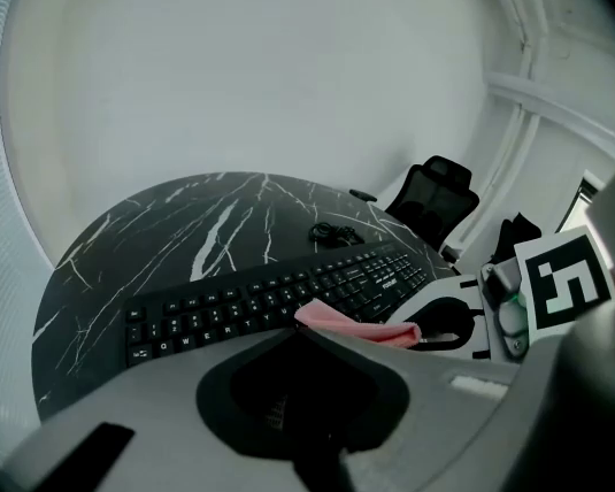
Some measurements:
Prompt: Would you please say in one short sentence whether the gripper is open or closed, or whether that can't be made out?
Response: I can't tell for certain from this view whether the gripper is open or closed.

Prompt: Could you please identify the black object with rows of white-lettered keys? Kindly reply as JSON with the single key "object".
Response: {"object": "keyboard"}

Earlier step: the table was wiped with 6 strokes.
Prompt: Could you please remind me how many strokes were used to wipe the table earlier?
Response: 6 strokes

Prompt: Determine whether the spot at (223, 174) is positioned farther from the camera than the black office chair at (433, 191).
Response: Nope.

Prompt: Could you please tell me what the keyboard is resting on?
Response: The dark marble-patterned table

Prompt: Give an estimate of the distance between the black office chair at (433, 191) and the cloth at (351, 324).
Response: 123.3 cm.

